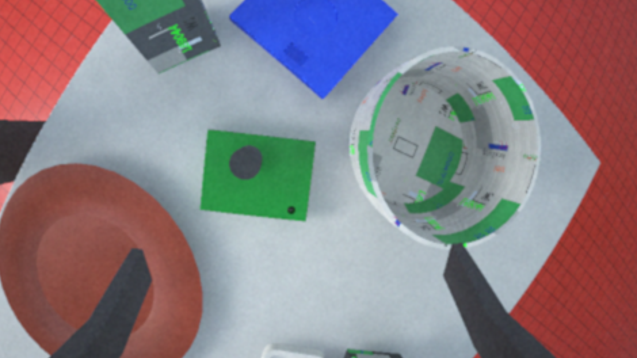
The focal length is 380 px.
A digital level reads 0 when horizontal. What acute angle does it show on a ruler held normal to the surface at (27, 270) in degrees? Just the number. 73
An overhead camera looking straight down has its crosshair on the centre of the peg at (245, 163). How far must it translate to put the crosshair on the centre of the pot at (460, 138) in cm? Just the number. 15.5
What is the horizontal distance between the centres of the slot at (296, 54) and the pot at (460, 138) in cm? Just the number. 13.8
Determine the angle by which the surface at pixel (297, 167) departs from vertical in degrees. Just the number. 90
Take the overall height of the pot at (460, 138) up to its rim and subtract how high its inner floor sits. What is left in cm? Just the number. 10.7
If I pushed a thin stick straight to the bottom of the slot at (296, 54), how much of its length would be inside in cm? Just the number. 0.4
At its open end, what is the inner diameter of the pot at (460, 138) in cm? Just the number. 13.9
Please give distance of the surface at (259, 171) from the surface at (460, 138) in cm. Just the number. 20.2
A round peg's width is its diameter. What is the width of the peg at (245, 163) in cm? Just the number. 2.4
